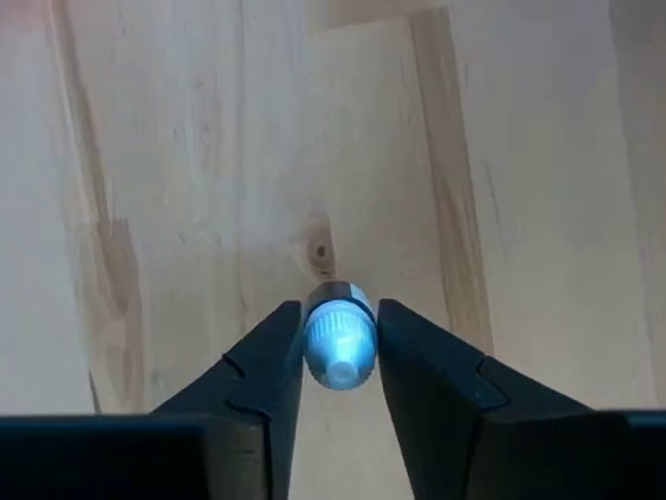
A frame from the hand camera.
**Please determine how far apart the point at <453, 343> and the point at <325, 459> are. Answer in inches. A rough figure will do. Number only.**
3

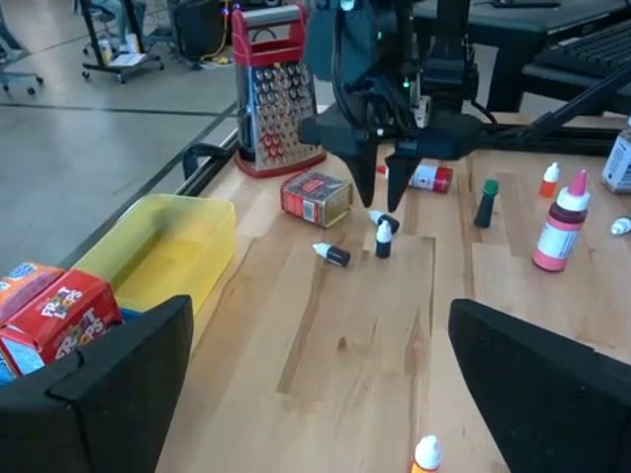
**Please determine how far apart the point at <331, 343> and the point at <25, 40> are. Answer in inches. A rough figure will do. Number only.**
169

